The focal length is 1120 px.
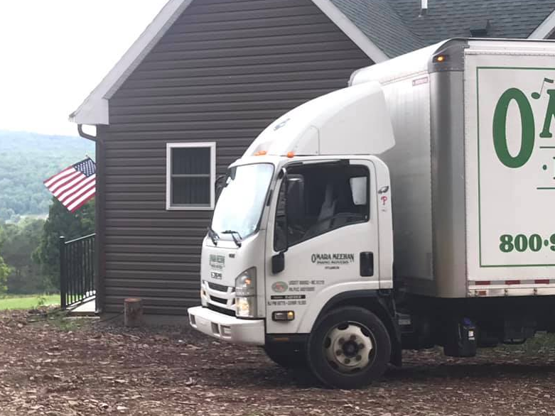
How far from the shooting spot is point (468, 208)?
930cm

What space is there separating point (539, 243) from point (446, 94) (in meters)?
1.48

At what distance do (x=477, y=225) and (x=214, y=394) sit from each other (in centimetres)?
257

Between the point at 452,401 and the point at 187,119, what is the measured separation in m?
7.69

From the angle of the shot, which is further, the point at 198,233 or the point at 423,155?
the point at 198,233

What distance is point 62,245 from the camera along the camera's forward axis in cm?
1683

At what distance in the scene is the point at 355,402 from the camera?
8.76 metres

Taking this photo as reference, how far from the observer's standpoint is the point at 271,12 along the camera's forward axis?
15275mm

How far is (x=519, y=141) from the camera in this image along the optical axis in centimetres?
947

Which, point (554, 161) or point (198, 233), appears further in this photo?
point (198, 233)

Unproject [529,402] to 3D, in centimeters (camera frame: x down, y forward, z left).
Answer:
(152, 888, -196)

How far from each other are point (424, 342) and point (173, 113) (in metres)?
6.70

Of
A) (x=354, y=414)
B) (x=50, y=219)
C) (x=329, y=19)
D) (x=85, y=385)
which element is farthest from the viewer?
(x=50, y=219)

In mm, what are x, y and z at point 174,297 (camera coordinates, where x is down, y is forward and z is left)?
(1263, 15620, 1449)

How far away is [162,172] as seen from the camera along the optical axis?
15.7 meters

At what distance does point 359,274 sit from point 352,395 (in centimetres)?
102

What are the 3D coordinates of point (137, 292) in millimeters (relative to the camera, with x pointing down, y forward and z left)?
(1211, 15820, 1996)

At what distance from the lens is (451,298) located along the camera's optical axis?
9634 mm

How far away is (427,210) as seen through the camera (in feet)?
31.3

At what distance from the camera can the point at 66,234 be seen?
73705 millimetres

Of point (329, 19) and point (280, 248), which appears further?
point (329, 19)

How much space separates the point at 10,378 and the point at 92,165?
10.0 meters

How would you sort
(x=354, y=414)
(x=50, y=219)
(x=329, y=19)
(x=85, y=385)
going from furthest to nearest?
1. (x=50, y=219)
2. (x=329, y=19)
3. (x=85, y=385)
4. (x=354, y=414)
